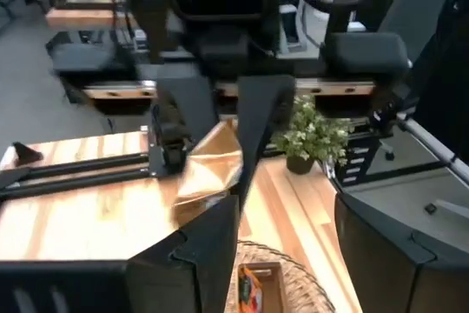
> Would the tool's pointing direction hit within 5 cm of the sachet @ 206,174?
yes
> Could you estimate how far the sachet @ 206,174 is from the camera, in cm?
~11.6 cm
